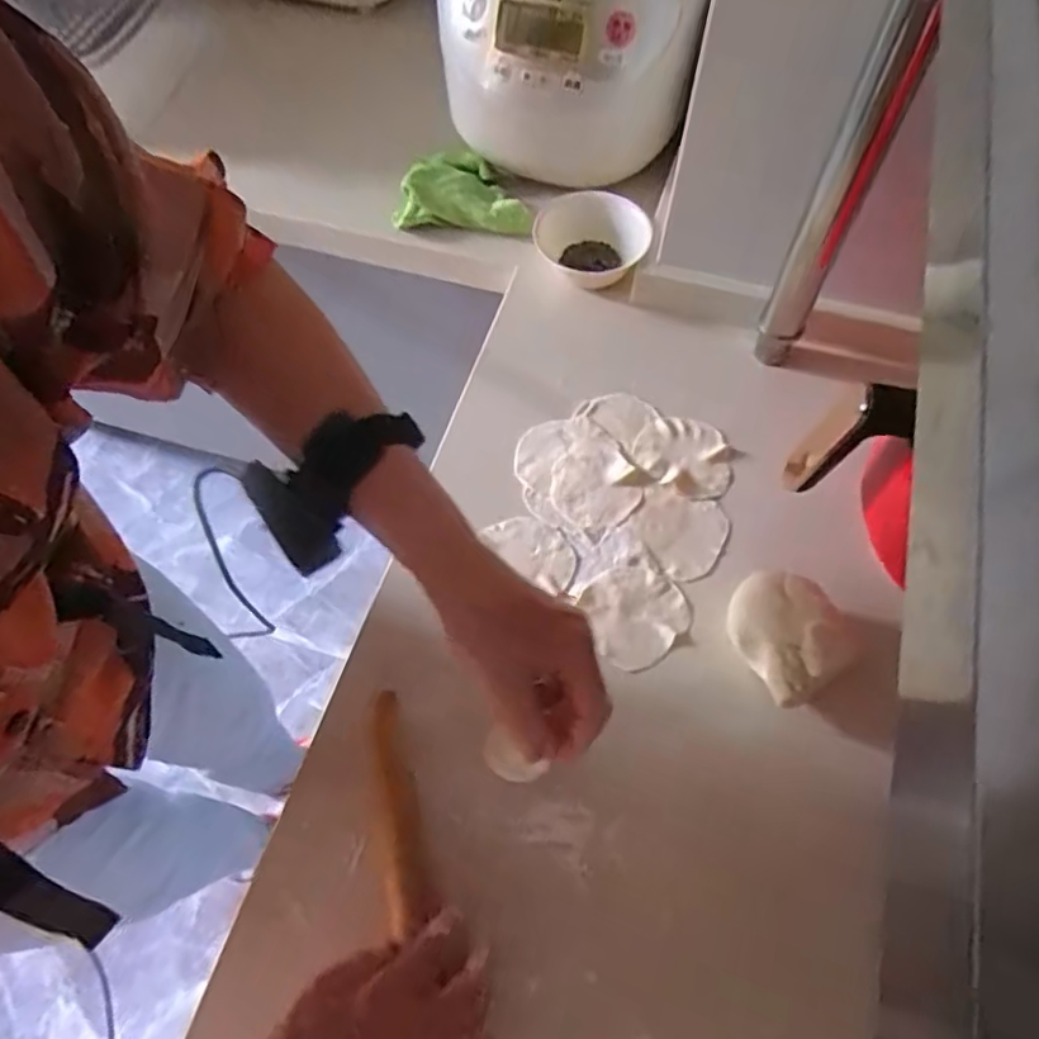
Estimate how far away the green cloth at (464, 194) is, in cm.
77.1
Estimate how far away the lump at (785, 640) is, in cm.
51.9
